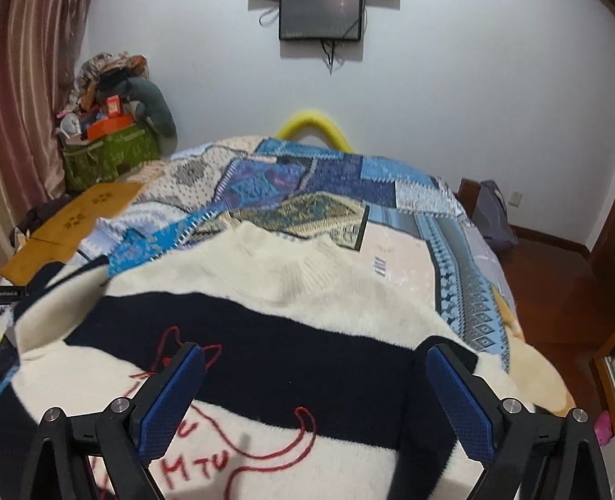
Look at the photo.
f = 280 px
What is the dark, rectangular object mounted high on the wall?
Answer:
A television or monitor screen.
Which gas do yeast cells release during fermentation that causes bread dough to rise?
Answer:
Yeast cells release carbon dioxide, which causes bread dough to rise.
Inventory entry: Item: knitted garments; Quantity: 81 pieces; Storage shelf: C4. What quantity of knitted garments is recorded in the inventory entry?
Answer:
The recorded quantity is 81 pieces.
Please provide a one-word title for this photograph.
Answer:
Bedroom
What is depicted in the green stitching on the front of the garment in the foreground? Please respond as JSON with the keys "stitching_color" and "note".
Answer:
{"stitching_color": "red", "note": "The stitching on the garment is red, not green; it forms curving lines and some lettering."}
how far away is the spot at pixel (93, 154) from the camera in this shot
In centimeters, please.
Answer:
116.1 centimeters or so.
